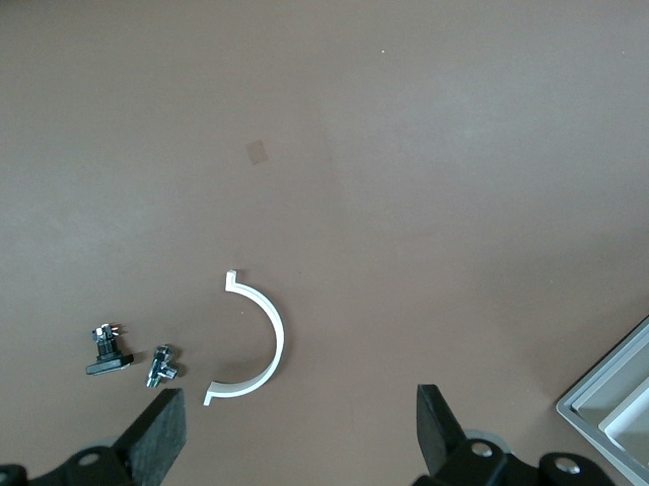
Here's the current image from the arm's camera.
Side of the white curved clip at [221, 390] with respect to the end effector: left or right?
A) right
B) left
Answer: B) left
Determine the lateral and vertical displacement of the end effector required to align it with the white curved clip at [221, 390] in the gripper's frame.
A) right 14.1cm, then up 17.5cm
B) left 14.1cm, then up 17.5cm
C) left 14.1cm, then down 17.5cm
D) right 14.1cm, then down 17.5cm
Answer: C) left 14.1cm, then down 17.5cm
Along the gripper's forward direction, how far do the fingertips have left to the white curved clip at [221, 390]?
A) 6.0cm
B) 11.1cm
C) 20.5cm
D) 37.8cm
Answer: D) 37.8cm
